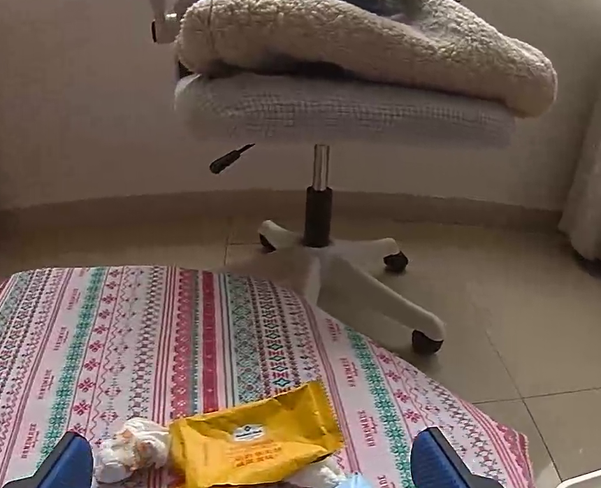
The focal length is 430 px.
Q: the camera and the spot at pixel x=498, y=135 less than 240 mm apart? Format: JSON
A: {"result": false}
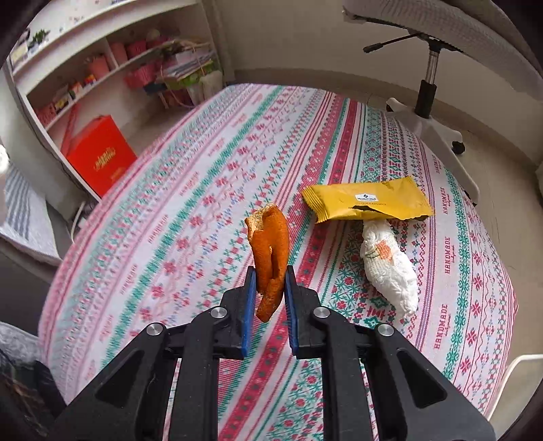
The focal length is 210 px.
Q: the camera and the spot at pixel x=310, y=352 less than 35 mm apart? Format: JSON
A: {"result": false}
